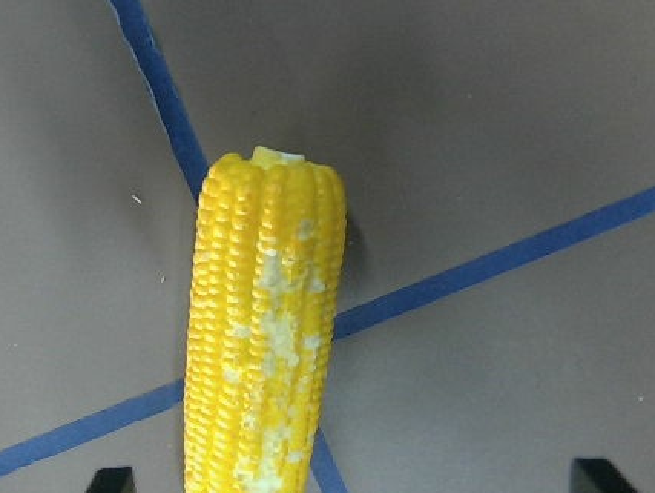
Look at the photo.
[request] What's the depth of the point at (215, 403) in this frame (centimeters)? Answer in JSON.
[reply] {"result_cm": 24.3}
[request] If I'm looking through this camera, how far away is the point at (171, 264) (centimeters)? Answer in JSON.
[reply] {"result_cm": 27.0}
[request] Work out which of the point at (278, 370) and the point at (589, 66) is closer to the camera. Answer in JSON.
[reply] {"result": "point at (278, 370)"}
